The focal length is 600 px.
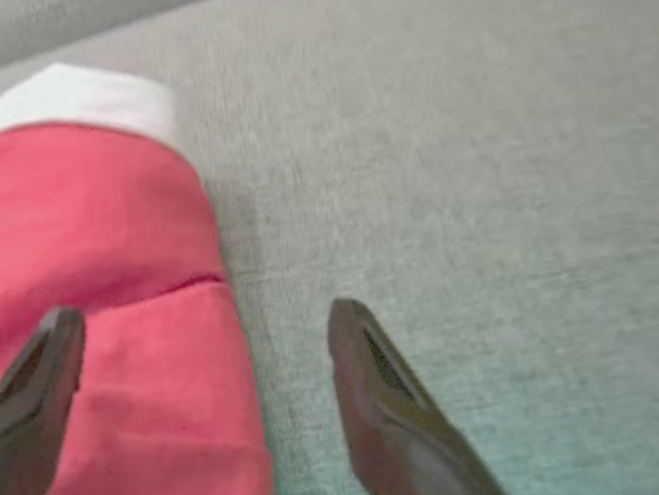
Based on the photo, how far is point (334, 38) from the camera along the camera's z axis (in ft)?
0.757

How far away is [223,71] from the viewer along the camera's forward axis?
0.744 feet

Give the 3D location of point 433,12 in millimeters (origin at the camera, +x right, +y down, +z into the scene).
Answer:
(36, -84, 233)

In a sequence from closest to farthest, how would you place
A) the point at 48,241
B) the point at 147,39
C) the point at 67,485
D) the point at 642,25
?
the point at 67,485 → the point at 48,241 → the point at 642,25 → the point at 147,39

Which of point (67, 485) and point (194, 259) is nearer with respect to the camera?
point (67, 485)

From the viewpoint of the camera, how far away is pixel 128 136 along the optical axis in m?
0.144

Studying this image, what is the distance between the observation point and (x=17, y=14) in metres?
0.398

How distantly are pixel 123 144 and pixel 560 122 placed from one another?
11.9cm

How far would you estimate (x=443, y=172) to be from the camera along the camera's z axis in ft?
0.572

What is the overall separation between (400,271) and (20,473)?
0.103m

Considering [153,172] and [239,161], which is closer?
[153,172]

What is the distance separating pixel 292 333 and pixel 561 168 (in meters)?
0.083

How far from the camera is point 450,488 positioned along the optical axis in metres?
0.075

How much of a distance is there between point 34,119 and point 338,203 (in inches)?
3.29

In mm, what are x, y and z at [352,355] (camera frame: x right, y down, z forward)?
(3, 17, 99)

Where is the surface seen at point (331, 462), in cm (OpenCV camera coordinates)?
(0.0, 4.5, 12.6)

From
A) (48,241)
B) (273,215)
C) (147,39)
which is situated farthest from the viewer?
(147,39)

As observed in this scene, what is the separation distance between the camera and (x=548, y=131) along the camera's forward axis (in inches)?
7.15

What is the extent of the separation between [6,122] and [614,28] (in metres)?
0.185

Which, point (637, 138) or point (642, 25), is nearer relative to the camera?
point (637, 138)

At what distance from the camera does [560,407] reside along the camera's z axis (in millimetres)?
131

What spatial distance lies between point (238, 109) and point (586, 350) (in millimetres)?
128

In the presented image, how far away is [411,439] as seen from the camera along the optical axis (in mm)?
82
